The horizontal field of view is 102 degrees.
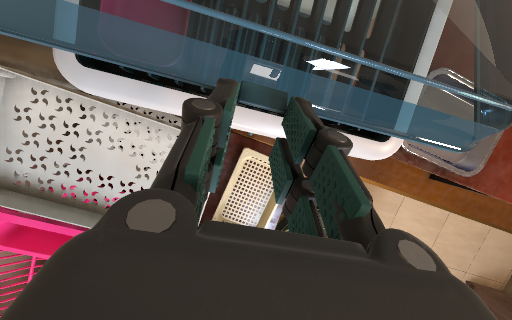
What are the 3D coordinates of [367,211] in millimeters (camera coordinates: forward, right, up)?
(60, 32, -15)

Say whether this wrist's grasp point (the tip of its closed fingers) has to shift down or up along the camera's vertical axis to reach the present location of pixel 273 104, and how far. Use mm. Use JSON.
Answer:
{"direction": "up", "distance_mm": 22}

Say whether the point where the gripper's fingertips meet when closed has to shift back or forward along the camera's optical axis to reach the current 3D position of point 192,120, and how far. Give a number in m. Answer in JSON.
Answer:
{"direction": "back", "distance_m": 0.049}

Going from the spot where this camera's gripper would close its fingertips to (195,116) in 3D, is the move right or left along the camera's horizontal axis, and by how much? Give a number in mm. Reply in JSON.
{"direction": "left", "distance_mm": 23}

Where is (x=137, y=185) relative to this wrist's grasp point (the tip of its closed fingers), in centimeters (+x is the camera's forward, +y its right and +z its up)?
(23.7, -20.6, -5.8)

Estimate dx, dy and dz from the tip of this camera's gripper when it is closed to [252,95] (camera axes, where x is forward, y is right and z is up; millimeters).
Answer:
(3, -2, 27)

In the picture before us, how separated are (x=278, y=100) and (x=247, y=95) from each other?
0.020m

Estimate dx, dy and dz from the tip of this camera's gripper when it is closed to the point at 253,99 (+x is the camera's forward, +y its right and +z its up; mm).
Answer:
(3, -2, 24)

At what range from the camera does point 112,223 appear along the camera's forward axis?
3.5cm

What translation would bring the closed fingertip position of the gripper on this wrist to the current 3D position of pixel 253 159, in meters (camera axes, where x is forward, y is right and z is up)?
(0.515, -0.008, -0.012)

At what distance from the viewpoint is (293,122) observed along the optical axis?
11.9 cm

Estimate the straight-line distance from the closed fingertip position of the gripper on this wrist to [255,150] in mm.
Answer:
511

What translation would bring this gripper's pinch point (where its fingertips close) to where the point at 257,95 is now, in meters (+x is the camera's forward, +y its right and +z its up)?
(0.004, 0.001, 0.027)

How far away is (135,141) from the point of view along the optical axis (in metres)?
0.352

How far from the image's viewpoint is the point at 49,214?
0.325m

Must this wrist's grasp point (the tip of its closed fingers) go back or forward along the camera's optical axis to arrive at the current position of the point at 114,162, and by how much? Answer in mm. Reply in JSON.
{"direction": "forward", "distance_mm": 226}

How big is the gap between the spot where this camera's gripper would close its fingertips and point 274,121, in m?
0.109

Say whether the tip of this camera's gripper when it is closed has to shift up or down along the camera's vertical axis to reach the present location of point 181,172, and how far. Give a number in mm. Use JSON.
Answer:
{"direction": "down", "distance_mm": 17}
